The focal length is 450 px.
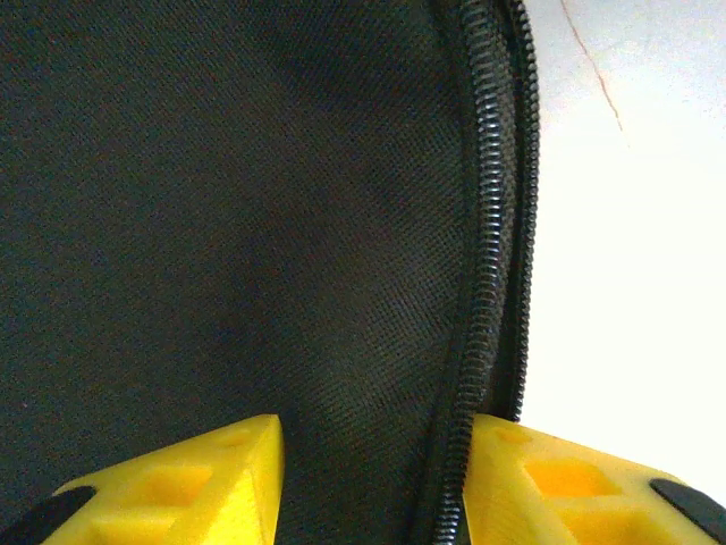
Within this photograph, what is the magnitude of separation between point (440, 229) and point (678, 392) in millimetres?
143

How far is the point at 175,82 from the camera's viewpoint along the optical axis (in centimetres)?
12.2

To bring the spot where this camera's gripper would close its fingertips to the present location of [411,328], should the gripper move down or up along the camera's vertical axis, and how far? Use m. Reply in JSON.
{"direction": "up", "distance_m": 0.023}

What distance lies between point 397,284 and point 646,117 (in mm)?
125

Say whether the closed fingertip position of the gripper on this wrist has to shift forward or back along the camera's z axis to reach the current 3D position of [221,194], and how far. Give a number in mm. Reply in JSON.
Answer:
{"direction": "forward", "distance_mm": 32}

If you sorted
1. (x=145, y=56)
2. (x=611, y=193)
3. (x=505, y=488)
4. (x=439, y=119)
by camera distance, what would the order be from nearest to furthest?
(x=505, y=488) < (x=439, y=119) < (x=145, y=56) < (x=611, y=193)

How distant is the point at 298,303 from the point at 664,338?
14.3 centimetres

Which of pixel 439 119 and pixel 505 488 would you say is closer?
pixel 505 488

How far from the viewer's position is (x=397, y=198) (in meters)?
0.099

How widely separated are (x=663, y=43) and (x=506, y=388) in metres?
0.140

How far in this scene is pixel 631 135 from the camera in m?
0.158

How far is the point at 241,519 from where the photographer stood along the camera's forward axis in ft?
0.219

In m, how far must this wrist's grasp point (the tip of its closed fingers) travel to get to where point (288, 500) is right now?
0.035

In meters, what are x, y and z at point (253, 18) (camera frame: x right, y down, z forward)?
(-0.028, -0.064, 0.112)

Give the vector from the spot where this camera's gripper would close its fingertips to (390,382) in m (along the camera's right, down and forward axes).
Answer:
(0.004, -0.011, 0.005)

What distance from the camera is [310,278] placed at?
11.2 centimetres

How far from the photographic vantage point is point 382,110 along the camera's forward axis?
0.327 ft

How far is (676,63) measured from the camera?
15.7cm

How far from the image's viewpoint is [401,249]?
0.323 ft

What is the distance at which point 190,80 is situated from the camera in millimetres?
121

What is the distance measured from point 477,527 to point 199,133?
4.58 inches

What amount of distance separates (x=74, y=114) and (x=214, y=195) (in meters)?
0.051

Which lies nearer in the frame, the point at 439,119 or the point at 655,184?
the point at 439,119

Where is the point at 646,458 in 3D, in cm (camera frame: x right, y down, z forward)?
(11.1, 7.3, 17.3)

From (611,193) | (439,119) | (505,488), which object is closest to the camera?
(505,488)

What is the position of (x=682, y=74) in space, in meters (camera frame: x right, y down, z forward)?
(0.114, -0.070, 0.158)

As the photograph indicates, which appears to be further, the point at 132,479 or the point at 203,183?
the point at 203,183
